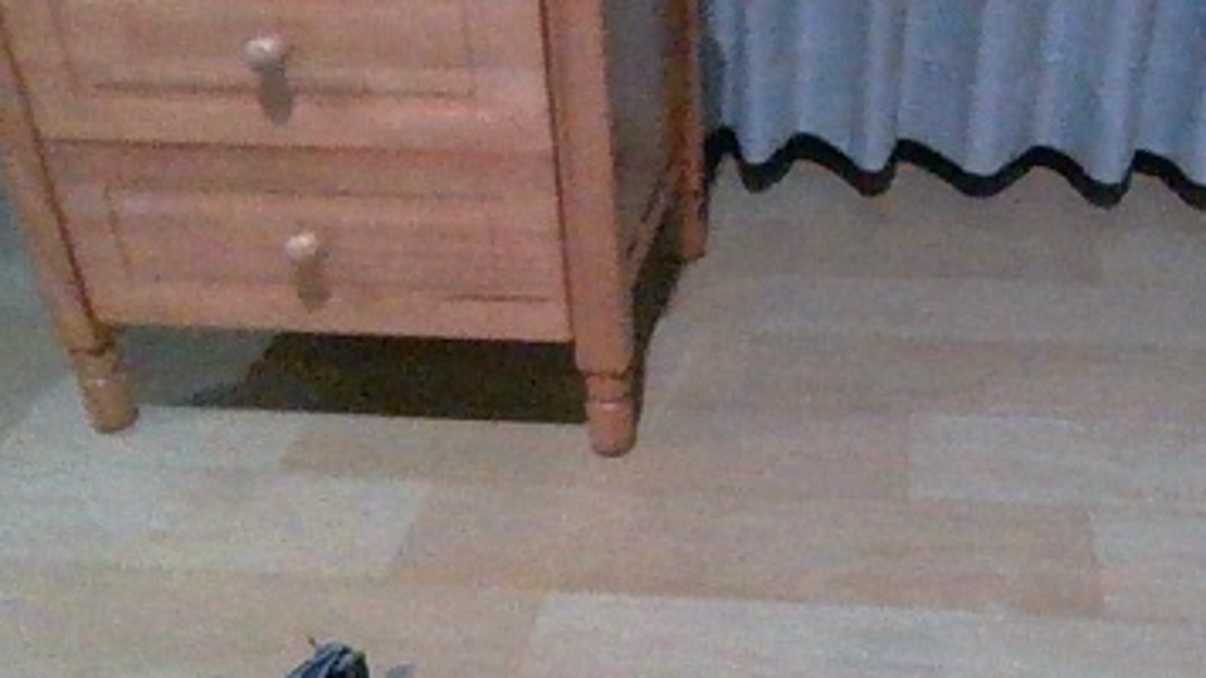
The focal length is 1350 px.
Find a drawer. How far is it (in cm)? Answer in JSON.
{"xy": [150, 38], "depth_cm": 88.6}
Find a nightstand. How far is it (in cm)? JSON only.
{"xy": [323, 15], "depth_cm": 86.9}
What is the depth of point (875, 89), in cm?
131.8
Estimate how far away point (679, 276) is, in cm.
134.3
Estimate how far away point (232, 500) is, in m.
1.027
